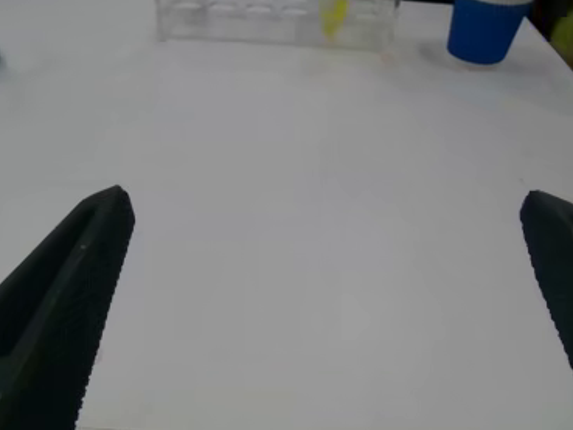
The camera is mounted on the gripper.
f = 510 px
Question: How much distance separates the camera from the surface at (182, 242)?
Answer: Approximately 308 millimeters.

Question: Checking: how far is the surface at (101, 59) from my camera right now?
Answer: Approximately 480 millimeters.

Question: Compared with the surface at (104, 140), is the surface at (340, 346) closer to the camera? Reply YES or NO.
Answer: YES.

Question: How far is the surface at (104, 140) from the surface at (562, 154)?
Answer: Approximately 358 millimeters.

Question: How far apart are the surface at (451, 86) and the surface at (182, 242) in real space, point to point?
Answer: Approximately 307 millimeters.

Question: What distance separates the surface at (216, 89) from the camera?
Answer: Approximately 448 millimeters.

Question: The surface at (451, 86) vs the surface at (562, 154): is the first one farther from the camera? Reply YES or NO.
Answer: YES.

